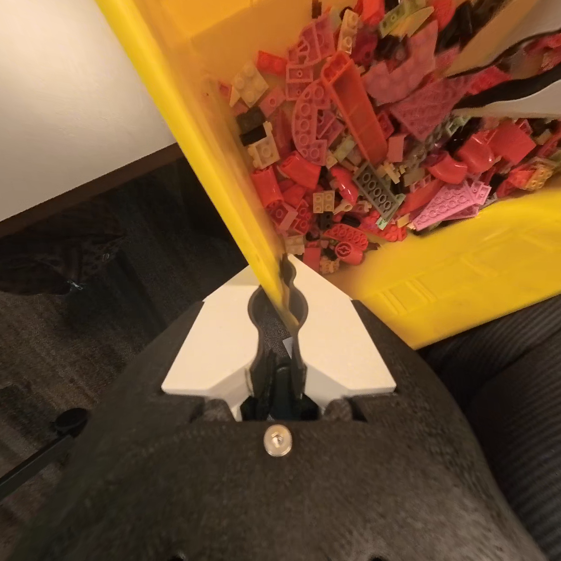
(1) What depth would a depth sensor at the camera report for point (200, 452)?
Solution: approx. 0.048 m
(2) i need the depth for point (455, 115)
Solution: approx. 0.170 m
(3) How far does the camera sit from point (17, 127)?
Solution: approx. 0.140 m
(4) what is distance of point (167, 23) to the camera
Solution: approx. 0.094 m
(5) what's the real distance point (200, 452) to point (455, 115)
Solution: approx. 0.243 m
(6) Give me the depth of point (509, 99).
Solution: approx. 0.126 m
